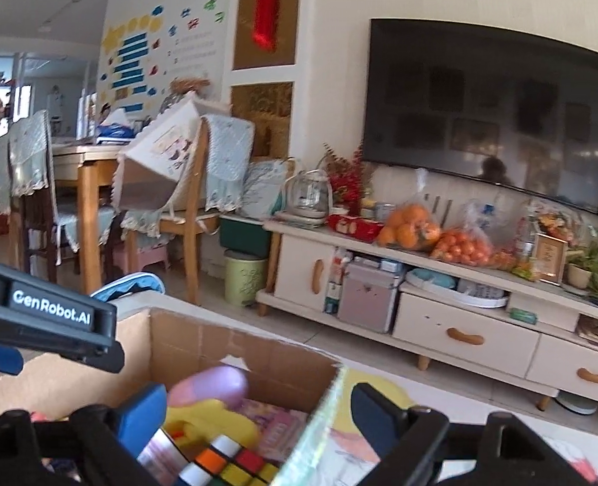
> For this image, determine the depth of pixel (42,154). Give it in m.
1.128 m
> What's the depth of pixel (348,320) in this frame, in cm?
129.1 cm
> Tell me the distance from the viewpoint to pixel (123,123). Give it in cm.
137.4 cm
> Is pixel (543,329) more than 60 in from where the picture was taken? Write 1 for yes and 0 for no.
0
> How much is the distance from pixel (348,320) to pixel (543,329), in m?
0.697 m
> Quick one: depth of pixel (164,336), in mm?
336 mm
